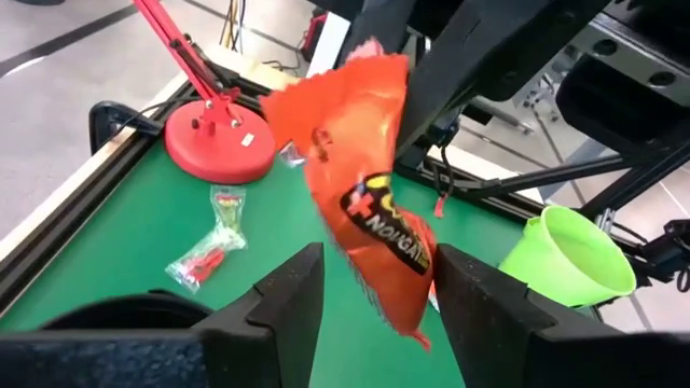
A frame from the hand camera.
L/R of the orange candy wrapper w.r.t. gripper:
Left
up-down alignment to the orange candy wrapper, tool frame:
Up 1.8 in
